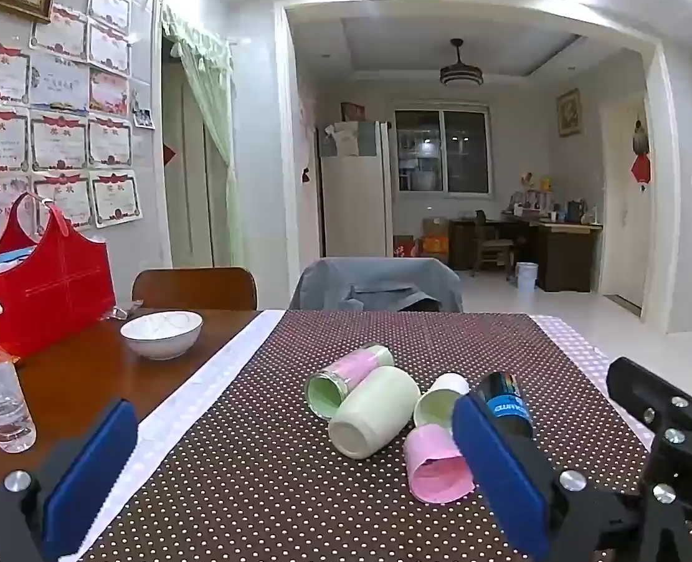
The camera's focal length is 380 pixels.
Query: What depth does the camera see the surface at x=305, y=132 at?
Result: 338.5 centimetres.
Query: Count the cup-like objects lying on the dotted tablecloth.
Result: There are five cup-like objects on the dotted tablecloth.
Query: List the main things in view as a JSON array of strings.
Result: ["cups", "bowl", "red bag", "plastic bottle", "table", "tablecloth", "chairs", "certificates", "curtain", "refrigerator", "window", "desk", "bin", "ceiling light"]
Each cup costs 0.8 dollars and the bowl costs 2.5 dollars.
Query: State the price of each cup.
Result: Each cup costs 0.8 dollars.
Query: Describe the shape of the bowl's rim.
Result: The bowl's rim is round.
